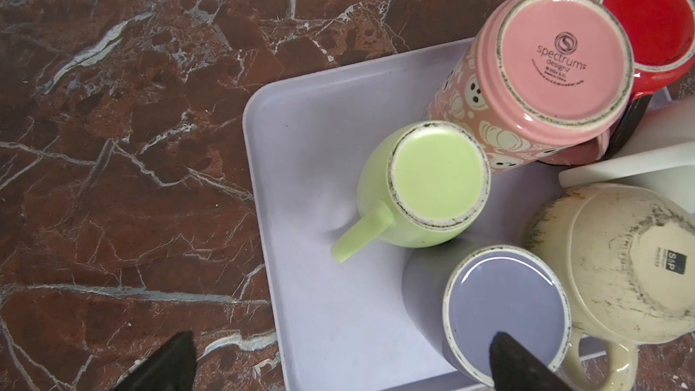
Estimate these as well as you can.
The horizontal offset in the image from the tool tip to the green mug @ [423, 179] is 4.5 centimetres to the right.
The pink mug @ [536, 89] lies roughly 15.5 centimetres from the fingertips.
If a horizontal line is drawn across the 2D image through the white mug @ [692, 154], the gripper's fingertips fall below it.
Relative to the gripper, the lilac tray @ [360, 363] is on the right.
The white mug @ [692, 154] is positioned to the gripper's right.
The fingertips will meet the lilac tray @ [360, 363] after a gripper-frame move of 1.4 centimetres to the right, 14.5 centimetres down and 9.3 centimetres forward.
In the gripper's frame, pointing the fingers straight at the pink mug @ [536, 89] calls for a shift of 10.4 centimetres to the right and 6.1 centimetres up.
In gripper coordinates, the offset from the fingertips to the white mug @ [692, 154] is 21.7 centimetres to the right, 2.3 centimetres up and 10.5 centimetres forward.
